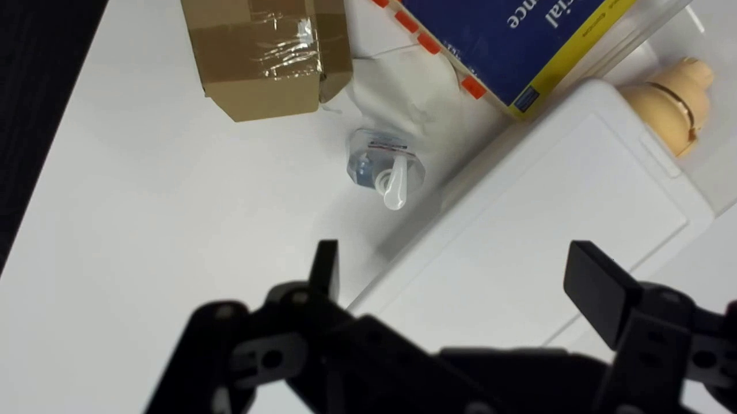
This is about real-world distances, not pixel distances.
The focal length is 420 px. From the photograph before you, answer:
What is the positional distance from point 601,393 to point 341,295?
495mm

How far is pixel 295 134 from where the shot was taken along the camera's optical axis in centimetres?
47.9

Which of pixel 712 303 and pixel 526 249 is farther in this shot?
pixel 712 303

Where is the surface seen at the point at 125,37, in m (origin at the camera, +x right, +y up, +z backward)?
(-0.251, 0.174, -0.431)

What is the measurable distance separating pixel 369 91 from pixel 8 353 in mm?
573

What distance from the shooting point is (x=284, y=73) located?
0.400 meters

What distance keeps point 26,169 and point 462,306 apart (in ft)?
4.598

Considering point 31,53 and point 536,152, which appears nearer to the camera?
point 536,152

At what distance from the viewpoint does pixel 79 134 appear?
0.460 metres

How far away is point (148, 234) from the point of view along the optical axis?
0.508m

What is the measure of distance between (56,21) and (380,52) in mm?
1126

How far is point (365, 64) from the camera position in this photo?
1.498 ft

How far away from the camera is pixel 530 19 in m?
0.413

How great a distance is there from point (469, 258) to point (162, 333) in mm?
412

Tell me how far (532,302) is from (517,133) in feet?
0.582

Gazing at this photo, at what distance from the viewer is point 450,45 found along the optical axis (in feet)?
1.373

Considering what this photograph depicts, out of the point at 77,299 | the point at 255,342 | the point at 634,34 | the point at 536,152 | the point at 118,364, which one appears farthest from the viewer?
the point at 118,364

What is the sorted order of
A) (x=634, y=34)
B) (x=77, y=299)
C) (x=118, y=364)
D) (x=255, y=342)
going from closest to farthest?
1. (x=255, y=342)
2. (x=634, y=34)
3. (x=77, y=299)
4. (x=118, y=364)

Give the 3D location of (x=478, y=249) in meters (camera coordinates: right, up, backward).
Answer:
(0.107, -0.042, -0.423)

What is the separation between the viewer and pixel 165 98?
1.493 ft

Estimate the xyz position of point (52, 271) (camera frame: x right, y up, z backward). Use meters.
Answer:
(-0.389, -0.077, -0.513)

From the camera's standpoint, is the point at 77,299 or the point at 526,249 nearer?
the point at 526,249

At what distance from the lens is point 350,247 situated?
1.747 feet
